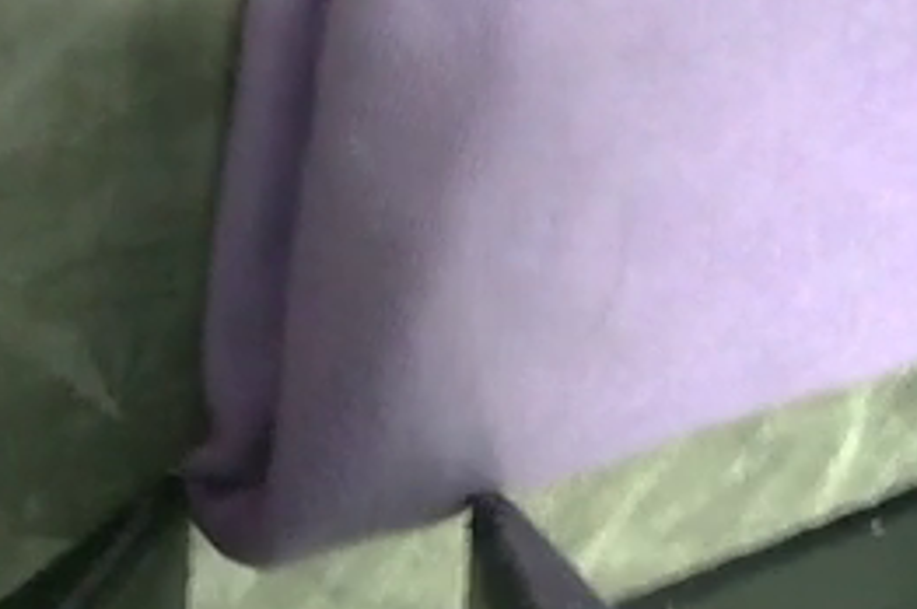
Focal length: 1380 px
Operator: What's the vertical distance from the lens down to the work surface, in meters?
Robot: 0.096 m
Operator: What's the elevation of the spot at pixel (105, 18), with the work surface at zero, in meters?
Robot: 0.000 m
